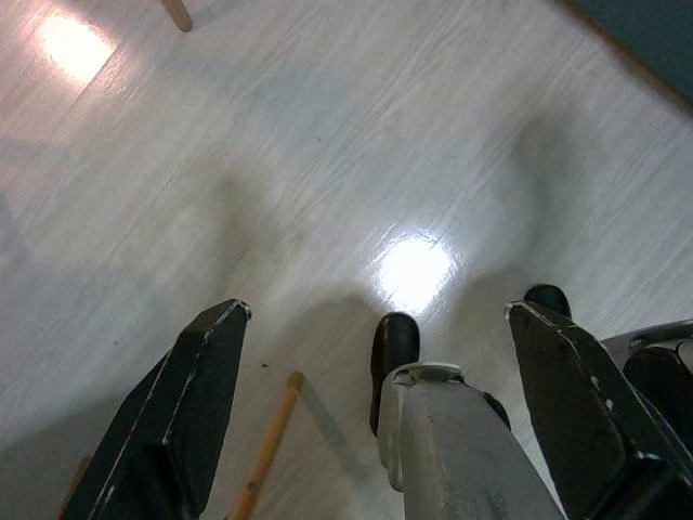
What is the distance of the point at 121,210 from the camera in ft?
2.209

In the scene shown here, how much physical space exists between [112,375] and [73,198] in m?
0.279

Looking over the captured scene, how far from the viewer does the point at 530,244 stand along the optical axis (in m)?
0.661

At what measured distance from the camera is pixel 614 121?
656mm

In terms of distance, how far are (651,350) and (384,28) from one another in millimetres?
544

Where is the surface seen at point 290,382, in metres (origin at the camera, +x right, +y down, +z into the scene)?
(-0.087, 0.181, 0.643)

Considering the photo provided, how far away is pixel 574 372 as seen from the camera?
0.084 metres

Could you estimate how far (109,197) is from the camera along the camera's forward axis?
0.673 m

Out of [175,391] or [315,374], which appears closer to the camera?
[175,391]

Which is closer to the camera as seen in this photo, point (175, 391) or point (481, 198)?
point (175, 391)

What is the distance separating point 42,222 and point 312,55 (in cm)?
48.5

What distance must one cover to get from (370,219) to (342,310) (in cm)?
14.3

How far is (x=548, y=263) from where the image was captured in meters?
0.661

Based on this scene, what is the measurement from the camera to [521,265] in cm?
66.1

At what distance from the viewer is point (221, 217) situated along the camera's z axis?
0.671m

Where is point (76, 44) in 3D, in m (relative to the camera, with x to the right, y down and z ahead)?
(-0.416, -0.325, 0.669)

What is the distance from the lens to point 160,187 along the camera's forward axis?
0.672 meters

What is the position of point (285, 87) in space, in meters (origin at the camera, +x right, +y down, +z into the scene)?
(-0.097, -0.256, 0.661)

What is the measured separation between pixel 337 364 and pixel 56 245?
468mm

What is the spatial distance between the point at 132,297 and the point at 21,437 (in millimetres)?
285
